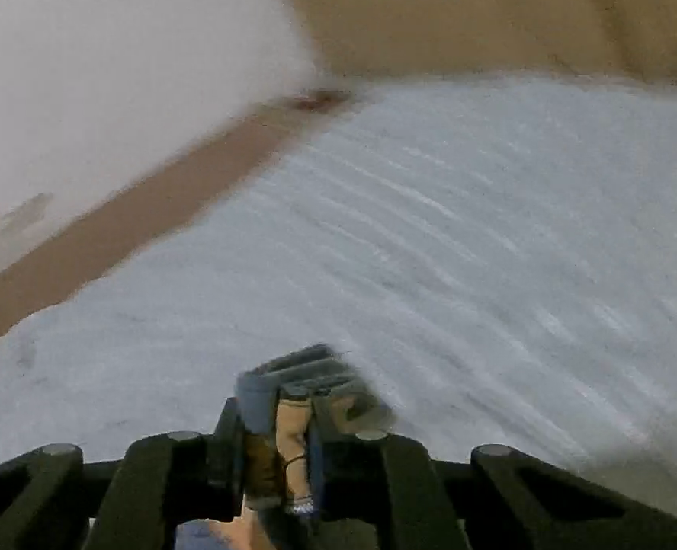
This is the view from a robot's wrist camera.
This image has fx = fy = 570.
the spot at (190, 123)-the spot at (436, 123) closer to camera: the spot at (436, 123)
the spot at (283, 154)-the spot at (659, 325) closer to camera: the spot at (659, 325)
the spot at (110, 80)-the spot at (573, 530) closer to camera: the spot at (573, 530)
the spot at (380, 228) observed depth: 35.8 centimeters
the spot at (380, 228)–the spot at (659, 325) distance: 20.4 centimeters
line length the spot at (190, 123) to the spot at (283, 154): 84.5 centimeters
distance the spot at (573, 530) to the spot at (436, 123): 41.5 centimeters
